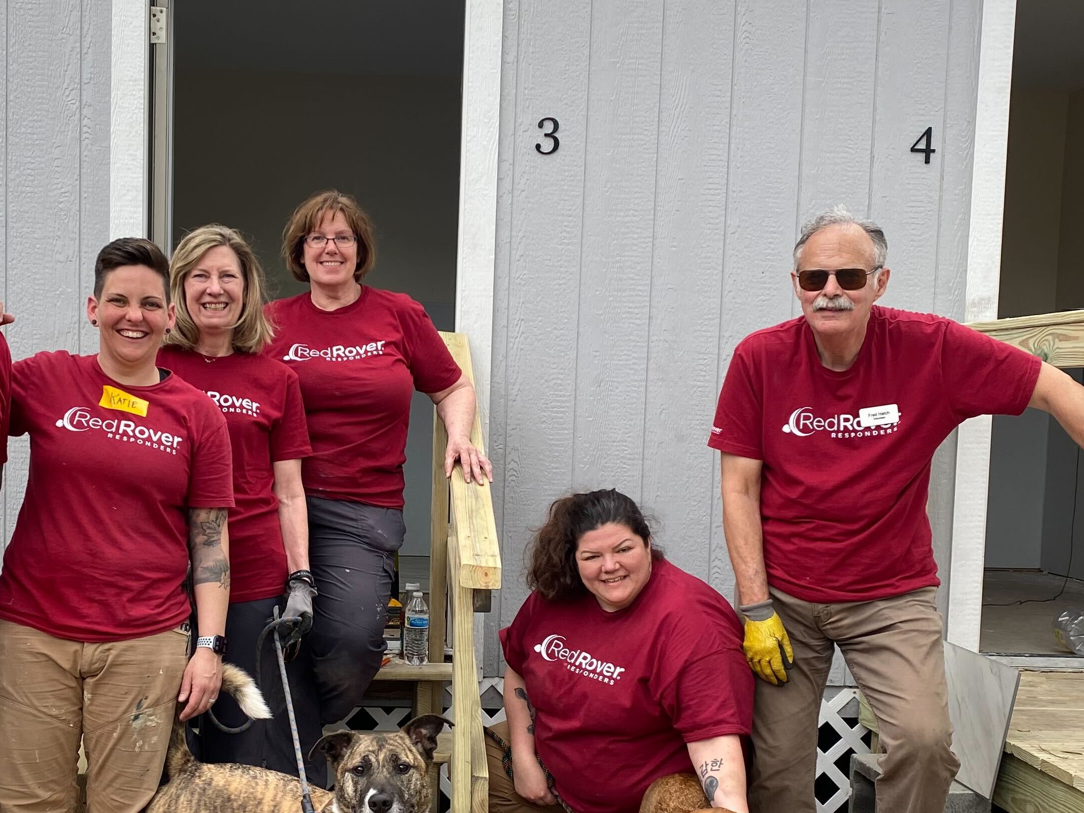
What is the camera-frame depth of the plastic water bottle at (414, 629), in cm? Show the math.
Edges: (416, 586), (415, 664)
Physical span across the view ≈ 28.2 cm
Apparent span = sqrt((416 - 415)^2 + (664 - 586)^2) = 78 px
Focal length ≈ 1330 px
Depth = focal length * physical span / apparent span = 1330 * 28.2 / 78 = 480.8 cm
